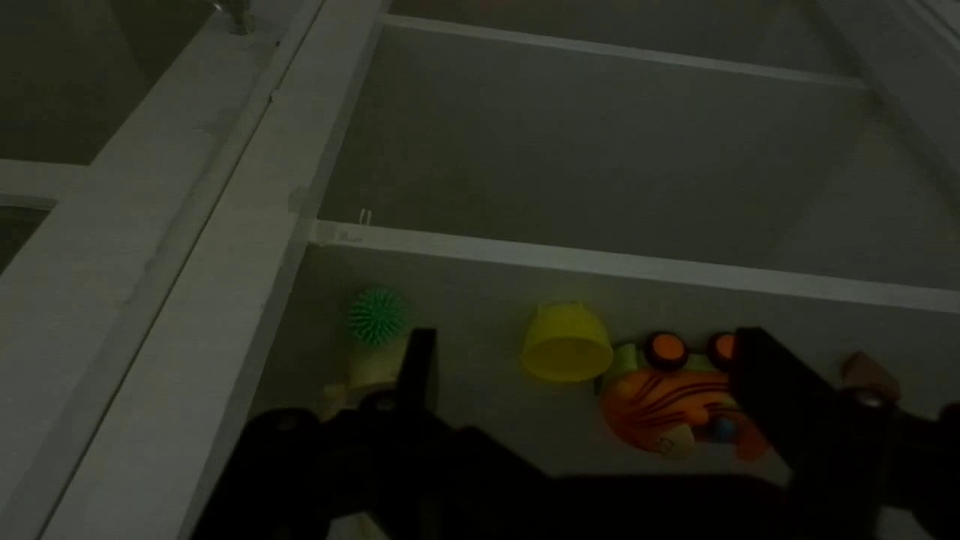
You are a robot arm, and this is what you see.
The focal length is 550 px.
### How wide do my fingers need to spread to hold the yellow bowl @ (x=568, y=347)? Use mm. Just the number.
55

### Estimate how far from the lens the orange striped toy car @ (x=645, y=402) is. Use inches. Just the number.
14.5

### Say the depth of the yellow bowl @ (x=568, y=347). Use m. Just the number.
0.348

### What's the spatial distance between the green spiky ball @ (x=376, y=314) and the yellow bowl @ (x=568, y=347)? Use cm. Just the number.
12.3

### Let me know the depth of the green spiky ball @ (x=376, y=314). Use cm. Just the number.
34.9

